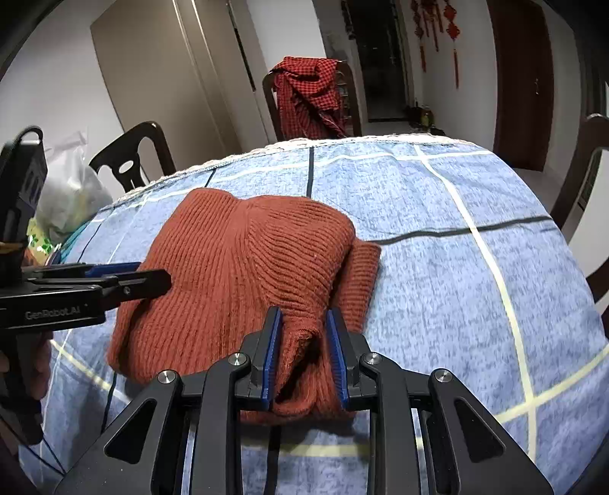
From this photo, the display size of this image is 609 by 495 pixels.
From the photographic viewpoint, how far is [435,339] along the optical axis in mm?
122

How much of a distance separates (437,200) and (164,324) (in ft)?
0.85

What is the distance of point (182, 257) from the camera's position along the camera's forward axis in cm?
16.6

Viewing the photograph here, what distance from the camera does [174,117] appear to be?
806mm

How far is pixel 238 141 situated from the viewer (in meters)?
0.90

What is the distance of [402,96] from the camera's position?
2.57 meters

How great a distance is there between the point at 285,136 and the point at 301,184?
31.36 inches

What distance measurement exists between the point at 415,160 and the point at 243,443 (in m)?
0.34

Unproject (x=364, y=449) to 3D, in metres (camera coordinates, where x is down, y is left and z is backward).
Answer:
(0.103, -0.033, -0.090)

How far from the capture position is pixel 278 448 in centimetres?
9.8

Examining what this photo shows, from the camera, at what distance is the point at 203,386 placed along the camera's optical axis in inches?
2.46

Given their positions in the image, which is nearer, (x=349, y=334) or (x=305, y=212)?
(x=349, y=334)

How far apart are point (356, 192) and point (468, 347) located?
0.19 m

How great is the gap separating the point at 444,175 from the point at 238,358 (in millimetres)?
281

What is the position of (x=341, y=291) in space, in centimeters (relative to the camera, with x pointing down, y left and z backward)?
(2.2, -2.3, -14.1)

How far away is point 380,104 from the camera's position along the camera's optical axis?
2.80 m

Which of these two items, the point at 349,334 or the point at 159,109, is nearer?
the point at 349,334

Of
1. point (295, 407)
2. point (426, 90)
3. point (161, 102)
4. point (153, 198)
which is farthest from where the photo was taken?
point (426, 90)

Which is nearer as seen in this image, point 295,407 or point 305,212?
point 295,407

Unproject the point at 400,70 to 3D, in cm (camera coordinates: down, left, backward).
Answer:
(-259.6, -136.7, -230.8)

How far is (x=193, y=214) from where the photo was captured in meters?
0.20

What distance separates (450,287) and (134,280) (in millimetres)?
217

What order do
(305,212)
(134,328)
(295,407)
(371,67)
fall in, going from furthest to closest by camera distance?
(371,67) > (305,212) > (134,328) > (295,407)
